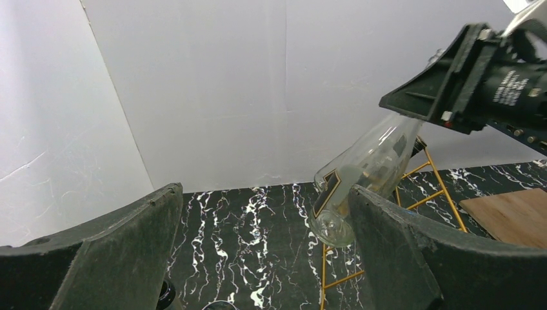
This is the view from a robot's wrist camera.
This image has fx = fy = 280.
**Not the pixel distance, the real one: how far is pixel column 103, row 45 from pixel column 295, row 157, in cm? Digits only.**
54

**What's the camera depth reading for pixel column 26, row 44, in cm? Digits only.**
43

**Which would the camera see as farther away: pixel column 263, row 187 or pixel column 196, row 74?**
pixel column 263, row 187

**Along the viewing direction, how far away is pixel column 295, row 157, in cm? Digits only.**
80

